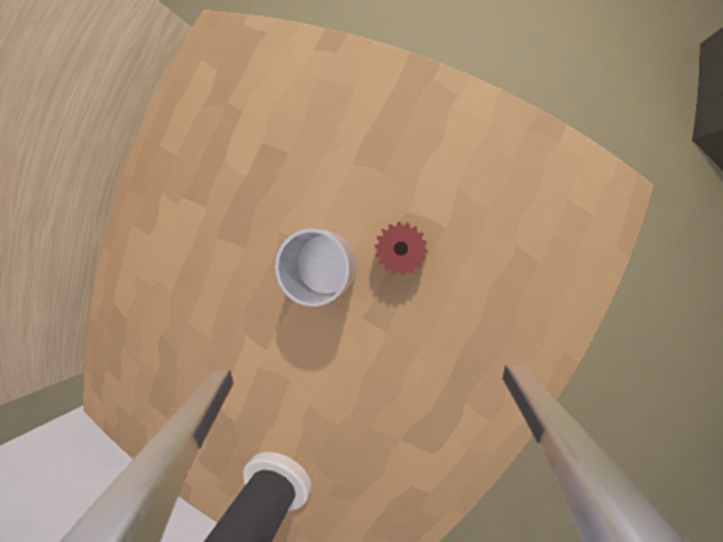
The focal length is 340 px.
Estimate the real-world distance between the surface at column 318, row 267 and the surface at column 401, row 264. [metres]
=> ~0.08 m
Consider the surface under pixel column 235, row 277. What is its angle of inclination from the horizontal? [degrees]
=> ~0°
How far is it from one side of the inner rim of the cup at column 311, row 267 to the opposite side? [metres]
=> ~0.06 m
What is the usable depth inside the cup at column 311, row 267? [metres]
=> ~0.04 m
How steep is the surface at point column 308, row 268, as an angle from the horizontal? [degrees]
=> ~0°
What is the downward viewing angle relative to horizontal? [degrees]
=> ~79°
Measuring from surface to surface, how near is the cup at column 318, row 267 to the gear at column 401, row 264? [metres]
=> ~0.02 m
